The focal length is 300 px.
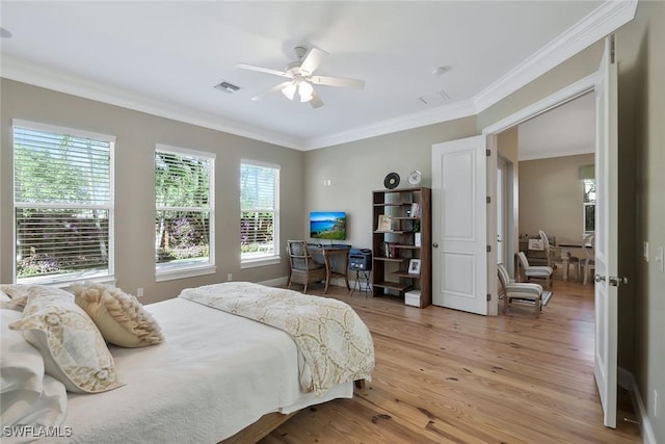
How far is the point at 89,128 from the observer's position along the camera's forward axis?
3.47m

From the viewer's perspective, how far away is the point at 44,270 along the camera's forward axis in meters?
3.21

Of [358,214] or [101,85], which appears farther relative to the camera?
[358,214]

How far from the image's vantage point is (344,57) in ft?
9.58

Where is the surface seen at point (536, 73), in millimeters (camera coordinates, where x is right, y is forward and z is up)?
(2061, 2990, 1500)

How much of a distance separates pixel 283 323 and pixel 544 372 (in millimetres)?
2222

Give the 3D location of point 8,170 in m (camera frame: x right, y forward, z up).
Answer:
(-3.22, 2.95, 0.52)

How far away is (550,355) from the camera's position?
2.74 m

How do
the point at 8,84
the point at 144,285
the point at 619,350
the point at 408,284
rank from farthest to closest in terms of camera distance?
the point at 408,284 > the point at 144,285 > the point at 8,84 > the point at 619,350

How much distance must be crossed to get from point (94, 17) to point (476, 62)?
11.3ft

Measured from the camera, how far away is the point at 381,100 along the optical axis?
13.1 ft

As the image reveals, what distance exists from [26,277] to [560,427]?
482cm

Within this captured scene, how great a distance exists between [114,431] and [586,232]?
8.84 m

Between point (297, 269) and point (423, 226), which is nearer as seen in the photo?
point (423, 226)

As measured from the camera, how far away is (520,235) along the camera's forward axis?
750 centimetres

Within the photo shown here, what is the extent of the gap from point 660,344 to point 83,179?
16.7ft

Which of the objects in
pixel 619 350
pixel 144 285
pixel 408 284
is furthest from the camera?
pixel 408 284

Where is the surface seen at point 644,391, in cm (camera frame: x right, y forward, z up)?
(190, 180, -103)

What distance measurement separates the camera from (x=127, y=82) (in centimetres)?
344

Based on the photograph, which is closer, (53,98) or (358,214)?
(53,98)

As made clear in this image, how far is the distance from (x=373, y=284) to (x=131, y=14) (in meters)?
4.26

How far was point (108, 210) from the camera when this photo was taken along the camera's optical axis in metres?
3.62

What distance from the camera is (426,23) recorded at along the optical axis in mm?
2428
